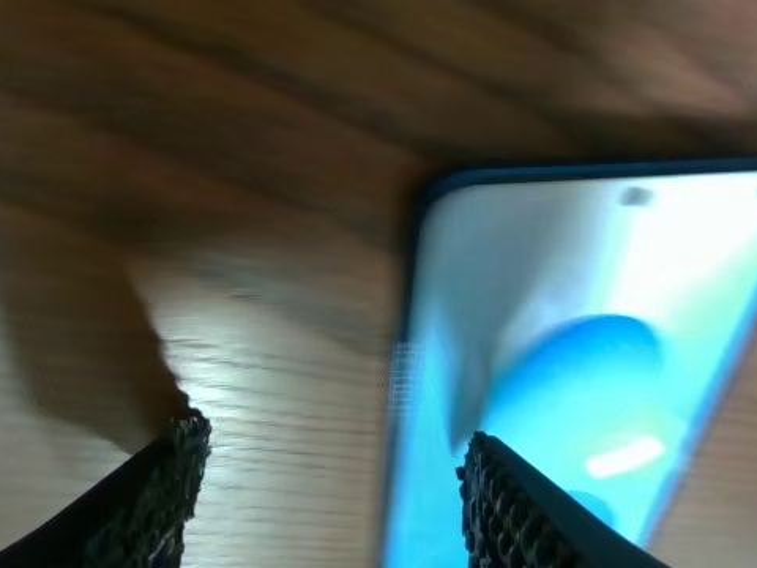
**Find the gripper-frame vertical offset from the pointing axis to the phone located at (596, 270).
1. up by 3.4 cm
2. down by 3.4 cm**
1

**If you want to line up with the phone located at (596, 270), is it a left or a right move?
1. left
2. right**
2

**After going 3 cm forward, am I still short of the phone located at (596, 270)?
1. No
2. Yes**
1

